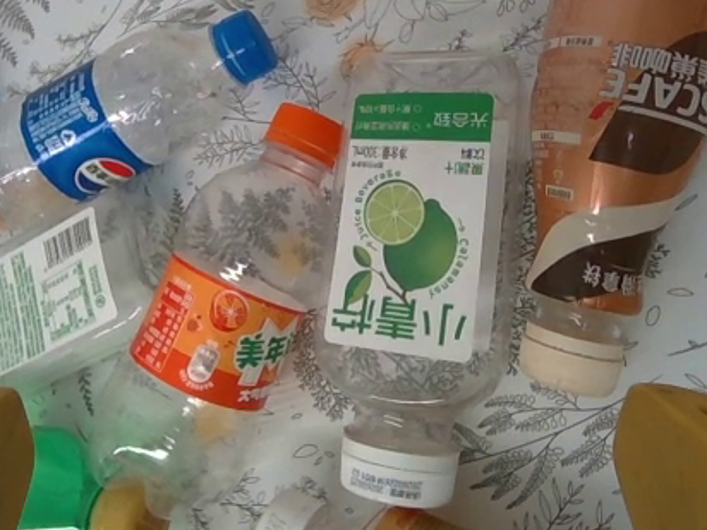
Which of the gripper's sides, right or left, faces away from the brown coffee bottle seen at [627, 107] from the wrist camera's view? left
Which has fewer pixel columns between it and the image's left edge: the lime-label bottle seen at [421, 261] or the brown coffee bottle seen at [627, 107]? the lime-label bottle
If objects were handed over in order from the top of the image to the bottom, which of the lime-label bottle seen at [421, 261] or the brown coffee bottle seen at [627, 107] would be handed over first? the brown coffee bottle
